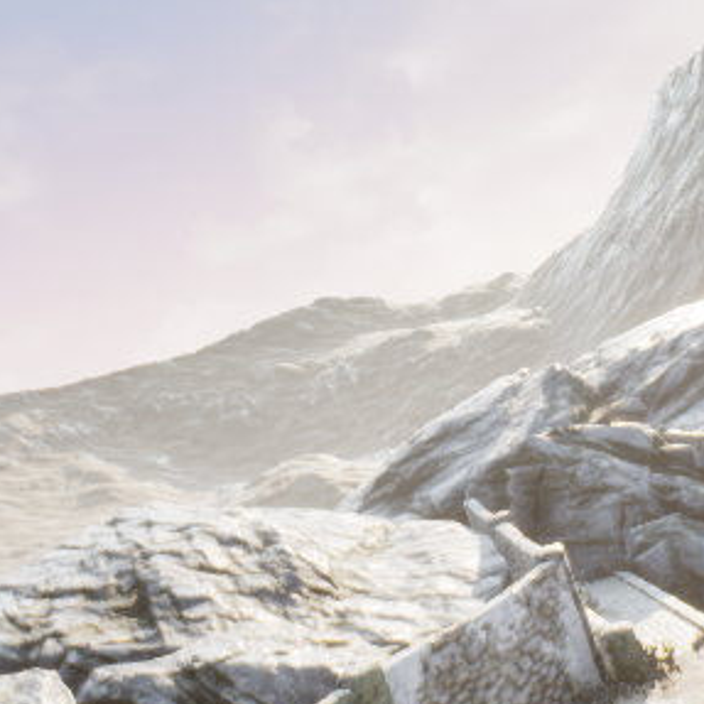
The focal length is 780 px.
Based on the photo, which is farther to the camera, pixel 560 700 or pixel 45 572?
pixel 45 572

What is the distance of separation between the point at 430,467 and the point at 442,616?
15872mm

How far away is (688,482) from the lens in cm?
2781

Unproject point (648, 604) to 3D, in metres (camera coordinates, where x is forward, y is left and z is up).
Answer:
(23.09, -8.44, -7.00)

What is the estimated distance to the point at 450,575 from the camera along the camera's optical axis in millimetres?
24233

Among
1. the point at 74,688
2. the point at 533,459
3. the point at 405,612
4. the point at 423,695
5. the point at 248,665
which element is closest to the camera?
the point at 423,695

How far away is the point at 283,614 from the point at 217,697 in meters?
5.31

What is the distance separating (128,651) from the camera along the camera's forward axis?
65.7 feet

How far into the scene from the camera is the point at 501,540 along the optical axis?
24.3 m

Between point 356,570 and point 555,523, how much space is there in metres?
7.77

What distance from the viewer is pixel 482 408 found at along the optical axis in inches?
1508

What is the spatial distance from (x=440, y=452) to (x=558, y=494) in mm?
9435

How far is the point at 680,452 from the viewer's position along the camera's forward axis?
28548mm

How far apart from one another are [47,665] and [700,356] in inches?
1163

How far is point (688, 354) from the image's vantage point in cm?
3670

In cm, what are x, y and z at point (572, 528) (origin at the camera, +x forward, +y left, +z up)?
(2805, -772, -596)

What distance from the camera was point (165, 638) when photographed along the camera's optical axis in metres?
20.5

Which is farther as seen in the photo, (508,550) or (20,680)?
(508,550)

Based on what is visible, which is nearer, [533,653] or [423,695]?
[423,695]

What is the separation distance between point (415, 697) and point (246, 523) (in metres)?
12.8

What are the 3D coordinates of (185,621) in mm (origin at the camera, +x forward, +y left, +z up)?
(21291, 4213, -6744)

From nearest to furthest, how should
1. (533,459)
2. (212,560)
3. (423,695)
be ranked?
(423,695)
(212,560)
(533,459)

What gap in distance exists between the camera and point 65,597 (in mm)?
22968
